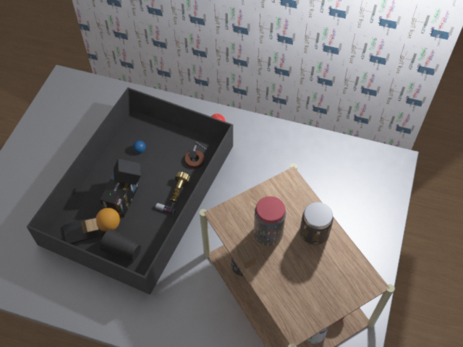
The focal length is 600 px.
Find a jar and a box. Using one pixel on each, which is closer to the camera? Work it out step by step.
Jar: pixel (269, 220), depth ≈ 147.6 cm
Box: pixel (118, 196), depth ≈ 188.5 cm
Comparison: 147.6 < 188.5
Answer: jar
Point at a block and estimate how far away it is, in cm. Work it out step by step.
Pixel: (126, 171)
Edges: (113, 169), (140, 174)
Apparent size = √((140 − 113)² + (174 − 169)²) = 27 px
Physical size ≈ 8.4 cm
Distance = focal length × physical size / apparent size = 600 × 8.4 / 27 = 186.7 cm
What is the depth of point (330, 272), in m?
1.544
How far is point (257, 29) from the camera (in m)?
2.152
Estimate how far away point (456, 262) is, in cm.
274.3
